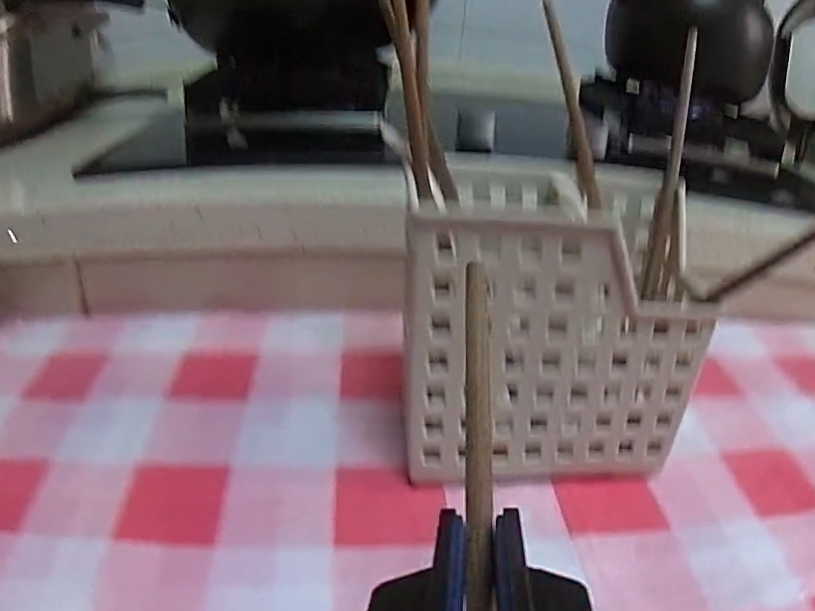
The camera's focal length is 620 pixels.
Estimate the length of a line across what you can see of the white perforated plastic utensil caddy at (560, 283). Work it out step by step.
Real size: about 15.5 cm
Edge pixels: (560, 172), (560, 475)
Size in pixels = 475 - 172 = 303 px
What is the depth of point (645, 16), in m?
0.578
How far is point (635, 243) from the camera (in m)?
0.330
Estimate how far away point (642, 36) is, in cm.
59.4
